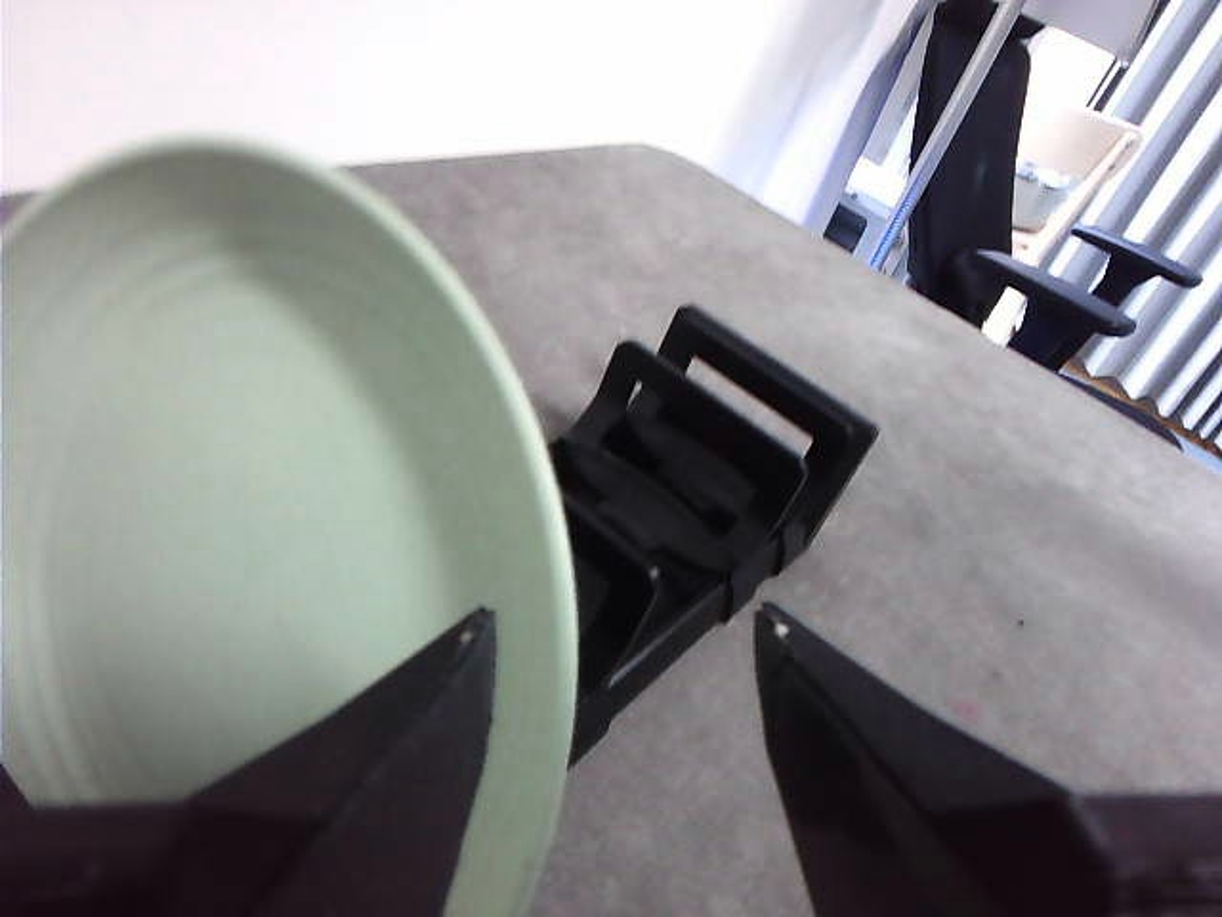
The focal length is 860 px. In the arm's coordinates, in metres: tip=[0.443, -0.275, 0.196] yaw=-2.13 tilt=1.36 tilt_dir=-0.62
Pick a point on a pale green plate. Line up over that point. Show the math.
Pale green plate: pixel (277, 469)
Spot straight below the gripper: (573, 766)
Gap right in the picture ≈ -0.074 m
Gap up in the picture ≈ 0.074 m
Picture right, in the arm's axes = (cos(yaw), sin(yaw)) = (cos(-2.13), sin(-2.13)) = (-0.531, -0.848)
Picture up, in the arm's axes = (-sin(yaw), cos(yaw)) = (0.848, -0.531)
Move = gap right × picture right + gap up × picture up = -0.074 × (-0.531, -0.848) + 0.074 × (0.848, -0.531) = (0.102, 0.023) m
Goal = tip + move = (0.443, -0.275) + (0.102, 0.023) = (0.545, -0.252) m
Distance to move = √(0.102² + 0.023²) = 0.105 m
Lined up before moving (within 0.02 m)? 0.105 ≥ 0.02, so no
